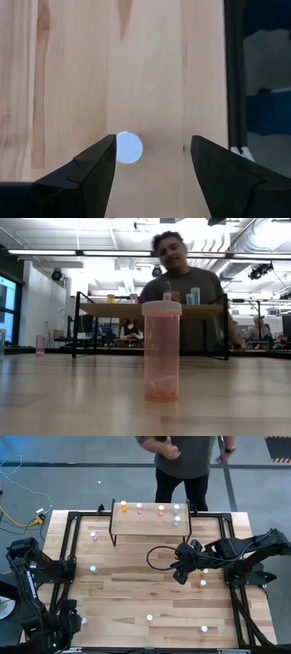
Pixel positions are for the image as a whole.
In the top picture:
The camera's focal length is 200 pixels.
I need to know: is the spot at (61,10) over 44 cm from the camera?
no
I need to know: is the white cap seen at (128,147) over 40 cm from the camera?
no
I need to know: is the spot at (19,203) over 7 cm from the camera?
no
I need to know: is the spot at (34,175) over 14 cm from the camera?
yes
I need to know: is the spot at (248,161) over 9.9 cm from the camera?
no
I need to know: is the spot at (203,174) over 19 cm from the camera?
no
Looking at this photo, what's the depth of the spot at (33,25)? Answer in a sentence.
The depth is 23.7 cm.
